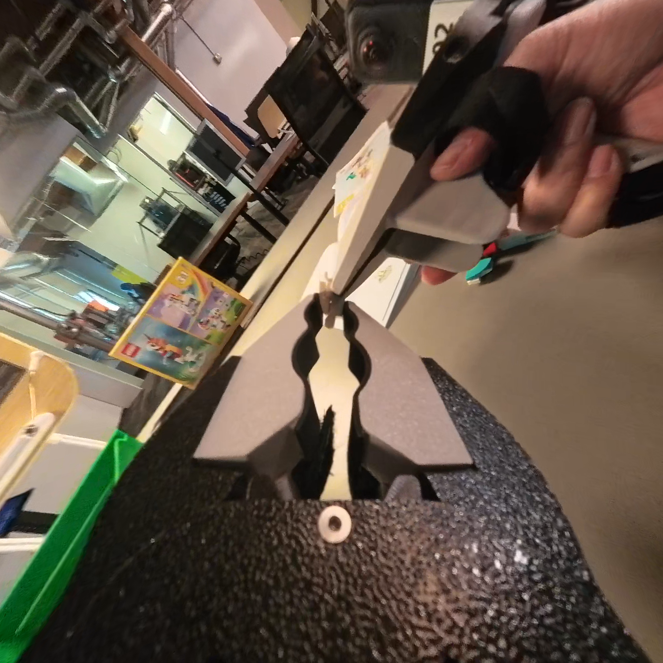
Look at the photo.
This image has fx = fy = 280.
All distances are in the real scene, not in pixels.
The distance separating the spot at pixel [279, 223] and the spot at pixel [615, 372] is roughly 4.2 m.
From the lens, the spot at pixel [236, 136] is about 4.3 m away.
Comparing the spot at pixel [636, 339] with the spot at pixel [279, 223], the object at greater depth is the spot at pixel [279, 223].
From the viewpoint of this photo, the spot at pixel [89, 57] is 3.6 m away.
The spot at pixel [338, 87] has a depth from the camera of 1.8 m.
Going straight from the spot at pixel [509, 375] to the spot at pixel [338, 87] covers 2.4 m.
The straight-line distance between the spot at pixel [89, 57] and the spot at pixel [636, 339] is 5.9 m.
